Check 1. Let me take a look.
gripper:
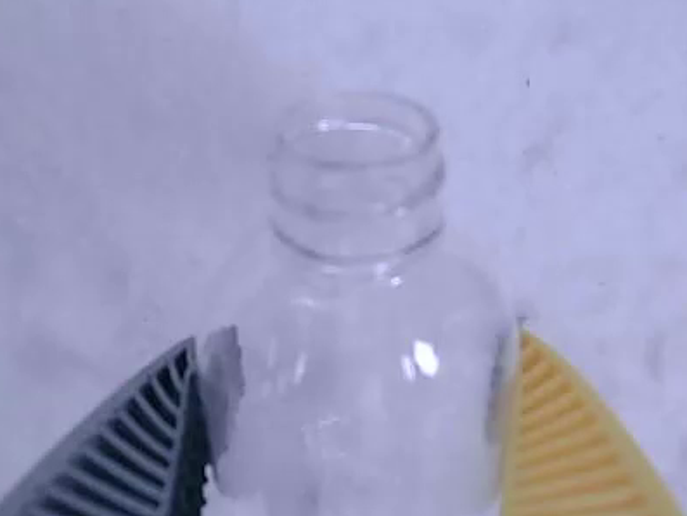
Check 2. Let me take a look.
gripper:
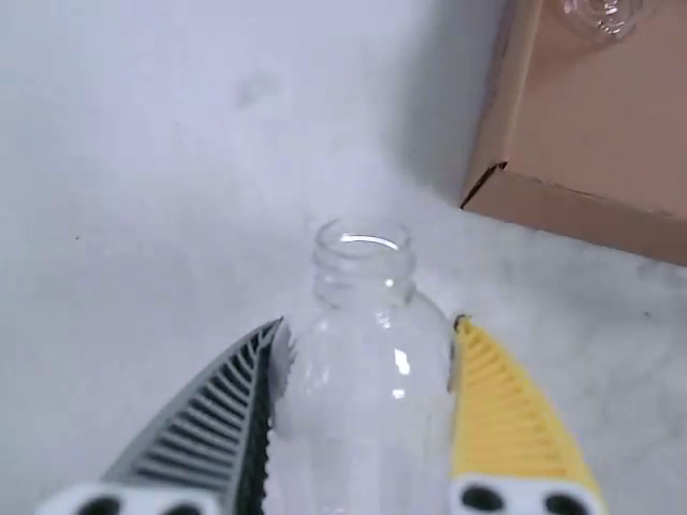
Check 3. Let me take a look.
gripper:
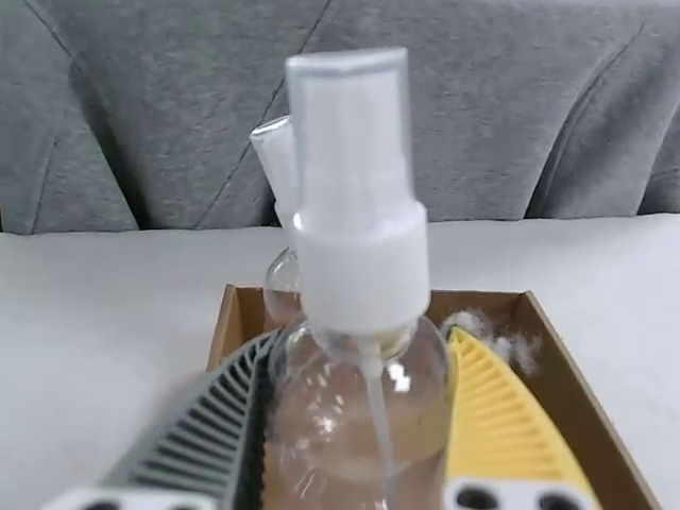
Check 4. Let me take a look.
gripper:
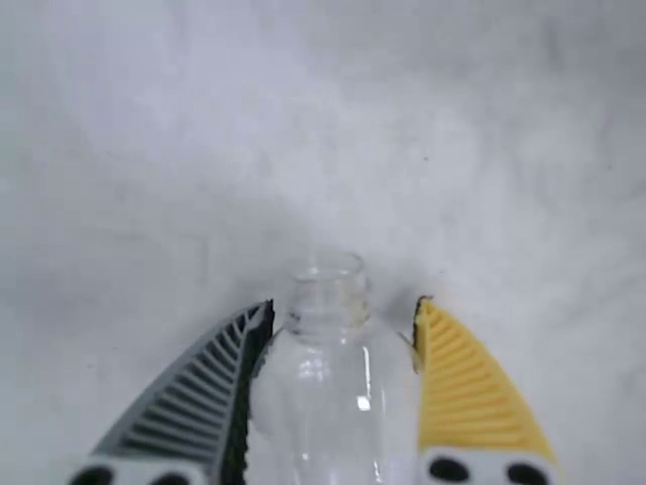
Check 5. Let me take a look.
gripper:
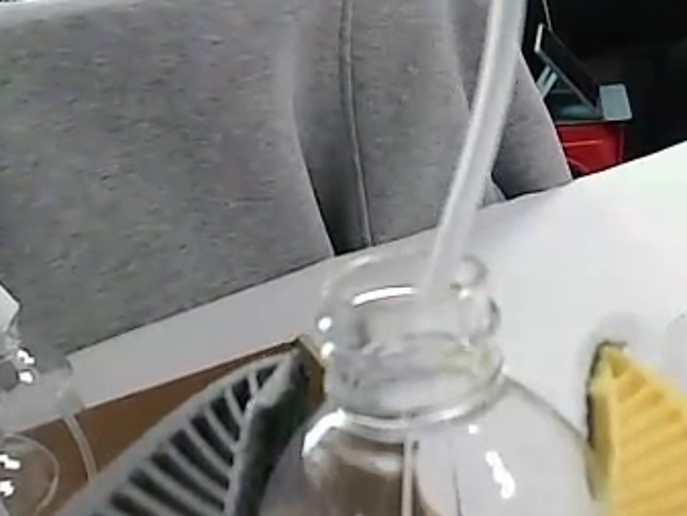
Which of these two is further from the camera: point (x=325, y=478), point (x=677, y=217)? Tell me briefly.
point (x=677, y=217)
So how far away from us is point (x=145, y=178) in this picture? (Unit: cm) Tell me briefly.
Around 49.8 cm.
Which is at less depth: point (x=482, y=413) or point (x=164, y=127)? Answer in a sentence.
That would be point (x=482, y=413).
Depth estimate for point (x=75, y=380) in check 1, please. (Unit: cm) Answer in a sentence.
I'd say 16.5 cm.
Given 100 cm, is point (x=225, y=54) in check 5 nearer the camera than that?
Yes.
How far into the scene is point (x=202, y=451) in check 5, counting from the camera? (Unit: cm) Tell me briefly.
10.9 cm, roughly.
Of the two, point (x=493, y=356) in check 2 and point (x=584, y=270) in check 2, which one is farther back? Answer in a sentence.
Point (x=584, y=270) in check 2, it's more distant.
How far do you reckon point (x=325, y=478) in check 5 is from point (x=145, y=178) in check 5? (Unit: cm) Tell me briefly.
About 40.3 cm apart.
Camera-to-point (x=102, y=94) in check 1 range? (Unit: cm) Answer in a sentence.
That's 15.7 cm.
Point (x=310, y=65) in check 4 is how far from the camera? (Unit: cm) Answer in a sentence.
It's 12.3 cm away.
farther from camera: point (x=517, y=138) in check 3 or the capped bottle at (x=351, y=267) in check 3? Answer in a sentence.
My answer is point (x=517, y=138) in check 3.
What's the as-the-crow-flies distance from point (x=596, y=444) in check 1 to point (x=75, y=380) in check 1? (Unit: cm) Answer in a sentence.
It's about 10.9 cm.
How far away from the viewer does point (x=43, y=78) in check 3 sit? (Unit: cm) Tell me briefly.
Somewhere near 36.1 cm.
